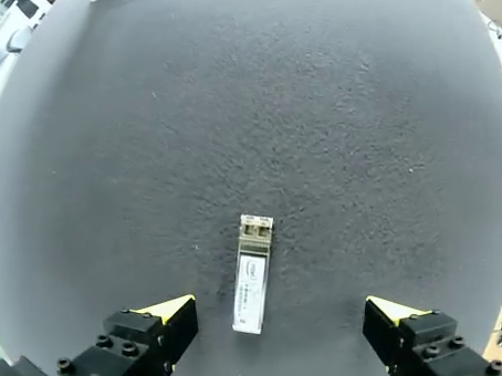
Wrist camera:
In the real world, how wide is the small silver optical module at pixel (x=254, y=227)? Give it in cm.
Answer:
1.3 centimeters
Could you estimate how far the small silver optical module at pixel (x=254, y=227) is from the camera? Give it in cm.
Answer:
10.0 centimeters
